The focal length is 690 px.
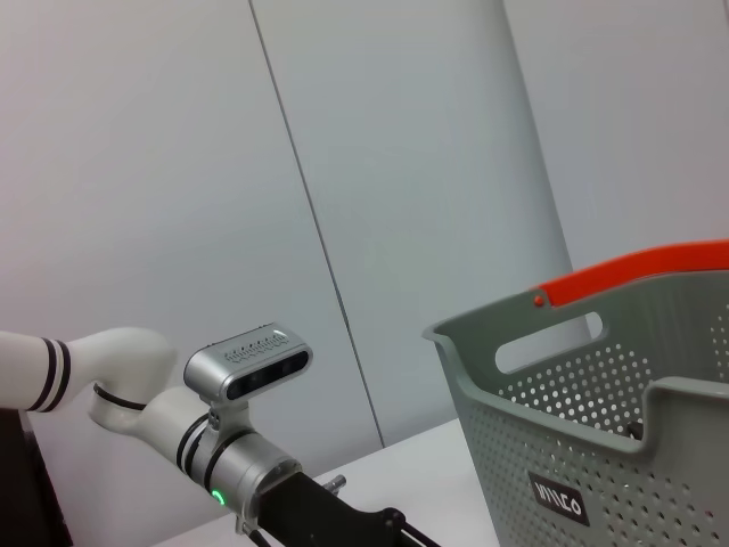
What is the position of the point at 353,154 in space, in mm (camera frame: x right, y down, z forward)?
(-23, -162, 920)

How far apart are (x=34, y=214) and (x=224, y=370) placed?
0.449 m

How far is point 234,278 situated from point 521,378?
421 millimetres

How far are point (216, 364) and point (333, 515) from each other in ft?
0.455

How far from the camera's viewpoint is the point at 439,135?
0.949 m

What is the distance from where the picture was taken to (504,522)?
0.525 metres

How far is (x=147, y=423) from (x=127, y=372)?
0.051 m

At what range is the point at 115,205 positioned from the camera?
2.766 ft

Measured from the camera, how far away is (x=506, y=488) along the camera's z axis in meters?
0.494

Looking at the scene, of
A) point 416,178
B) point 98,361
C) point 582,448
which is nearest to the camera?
point 582,448

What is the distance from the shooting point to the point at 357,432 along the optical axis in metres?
0.940

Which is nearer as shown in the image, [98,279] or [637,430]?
[637,430]

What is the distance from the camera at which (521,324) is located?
612mm

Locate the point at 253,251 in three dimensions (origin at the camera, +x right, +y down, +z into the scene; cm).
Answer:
(-15.2, -3.2, 89.0)

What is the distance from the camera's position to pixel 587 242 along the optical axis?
0.902m

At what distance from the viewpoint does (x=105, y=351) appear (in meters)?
0.582

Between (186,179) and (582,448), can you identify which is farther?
(186,179)

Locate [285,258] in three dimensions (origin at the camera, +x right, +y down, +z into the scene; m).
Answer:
(-0.112, -0.024, 0.902)

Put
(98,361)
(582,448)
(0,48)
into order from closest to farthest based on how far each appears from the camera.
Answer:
(582,448), (98,361), (0,48)

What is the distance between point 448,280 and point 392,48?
0.324 meters

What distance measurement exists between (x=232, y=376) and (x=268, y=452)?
6.6 centimetres

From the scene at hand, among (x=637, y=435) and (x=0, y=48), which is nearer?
(x=637, y=435)

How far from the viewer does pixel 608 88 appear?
758mm
